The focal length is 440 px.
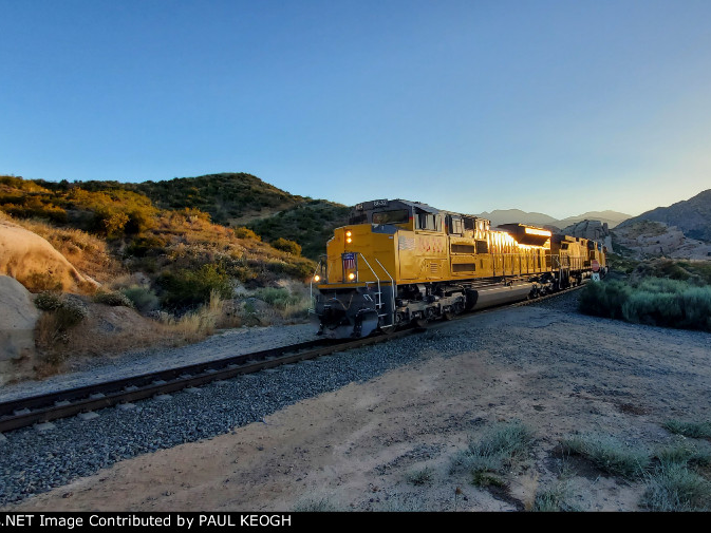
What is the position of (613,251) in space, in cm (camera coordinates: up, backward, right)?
(211, -5803, 3699)

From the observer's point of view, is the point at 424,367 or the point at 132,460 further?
the point at 424,367

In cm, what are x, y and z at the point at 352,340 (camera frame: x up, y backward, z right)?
(-162, -962, -1)

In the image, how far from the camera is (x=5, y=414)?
6.01 m

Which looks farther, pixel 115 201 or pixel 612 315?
pixel 115 201

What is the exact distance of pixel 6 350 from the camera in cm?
905

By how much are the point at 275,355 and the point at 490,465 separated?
5.82 m

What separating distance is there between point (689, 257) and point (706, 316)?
1898 inches

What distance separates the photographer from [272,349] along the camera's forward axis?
9.04m

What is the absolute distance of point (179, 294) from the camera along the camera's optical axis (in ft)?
49.3

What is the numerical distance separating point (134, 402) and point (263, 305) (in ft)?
30.2

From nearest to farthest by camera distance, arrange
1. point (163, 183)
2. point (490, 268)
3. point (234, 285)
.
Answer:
point (490, 268) < point (234, 285) < point (163, 183)

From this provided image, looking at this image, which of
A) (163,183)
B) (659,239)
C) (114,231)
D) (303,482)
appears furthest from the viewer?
(659,239)

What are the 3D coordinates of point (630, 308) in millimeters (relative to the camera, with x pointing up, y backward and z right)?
(-1378, -13105, 8946)

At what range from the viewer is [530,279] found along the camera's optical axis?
16715 millimetres

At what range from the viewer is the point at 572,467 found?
352 centimetres

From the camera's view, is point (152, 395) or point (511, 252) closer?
point (152, 395)

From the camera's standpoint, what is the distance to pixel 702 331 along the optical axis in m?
11.3

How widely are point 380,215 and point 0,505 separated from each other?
28.1 feet

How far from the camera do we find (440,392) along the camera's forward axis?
614 centimetres

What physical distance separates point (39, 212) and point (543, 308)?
867 inches

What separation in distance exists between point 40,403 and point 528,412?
630 cm

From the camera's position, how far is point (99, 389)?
6.77 metres
